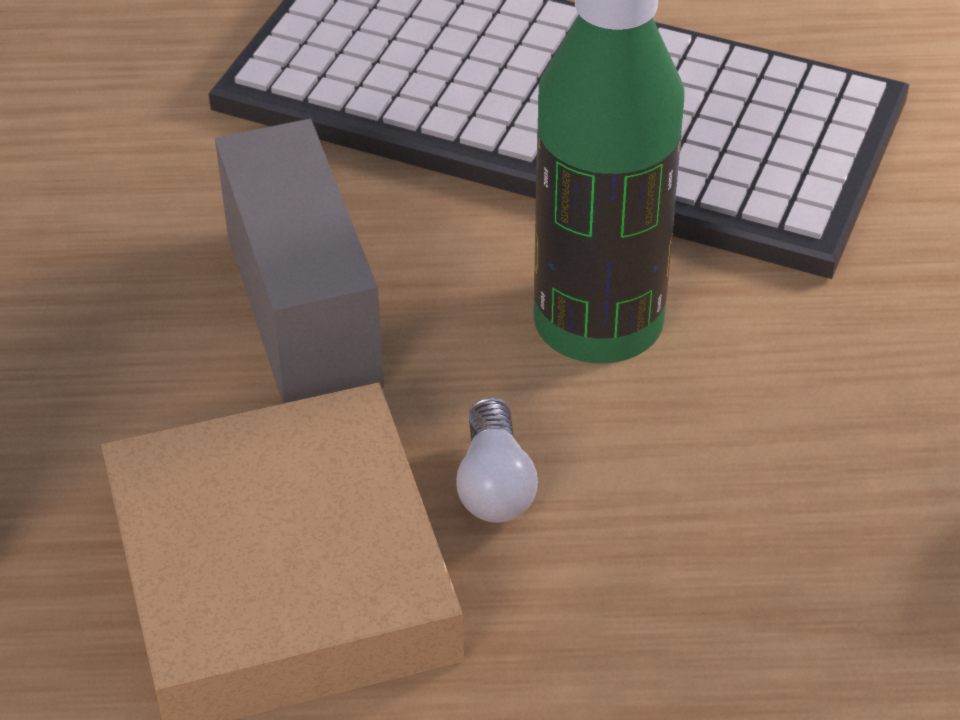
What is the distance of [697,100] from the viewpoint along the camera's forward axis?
0.901 meters

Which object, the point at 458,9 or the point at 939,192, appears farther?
the point at 458,9

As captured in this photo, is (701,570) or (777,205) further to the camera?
(777,205)

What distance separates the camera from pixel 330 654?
681 millimetres

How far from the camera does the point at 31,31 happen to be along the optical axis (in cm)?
96.7

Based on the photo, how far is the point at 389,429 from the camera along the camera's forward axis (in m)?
0.746

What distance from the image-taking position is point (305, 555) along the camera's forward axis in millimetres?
704

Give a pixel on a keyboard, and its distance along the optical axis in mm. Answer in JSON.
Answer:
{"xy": [475, 112], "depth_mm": 900}

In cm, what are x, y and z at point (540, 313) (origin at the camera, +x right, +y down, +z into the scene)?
(2.5, -1.9, 81.2)

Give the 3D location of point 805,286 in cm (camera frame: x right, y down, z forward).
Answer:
(14.0, -3.2, 84.1)

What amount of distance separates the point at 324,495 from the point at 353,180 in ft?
0.696

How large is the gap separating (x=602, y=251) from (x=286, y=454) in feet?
0.479

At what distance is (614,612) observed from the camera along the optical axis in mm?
724

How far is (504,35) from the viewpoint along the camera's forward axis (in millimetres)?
935

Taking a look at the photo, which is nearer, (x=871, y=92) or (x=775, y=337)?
(x=775, y=337)

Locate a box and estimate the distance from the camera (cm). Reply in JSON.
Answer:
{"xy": [281, 556], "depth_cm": 70.4}

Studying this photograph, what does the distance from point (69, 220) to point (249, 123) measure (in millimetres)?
100

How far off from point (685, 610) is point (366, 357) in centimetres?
16.5

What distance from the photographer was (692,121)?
0.895m
